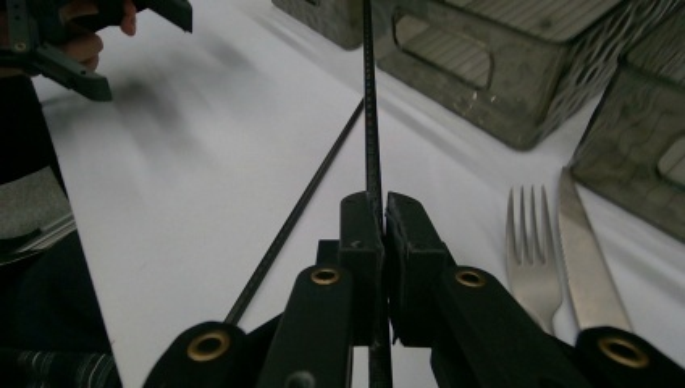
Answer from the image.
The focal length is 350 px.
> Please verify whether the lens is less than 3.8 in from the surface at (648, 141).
no
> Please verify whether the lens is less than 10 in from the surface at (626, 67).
yes
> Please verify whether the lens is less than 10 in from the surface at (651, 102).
yes
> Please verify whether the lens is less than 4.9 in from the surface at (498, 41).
no
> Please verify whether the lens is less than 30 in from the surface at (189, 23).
yes
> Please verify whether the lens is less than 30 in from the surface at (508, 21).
yes
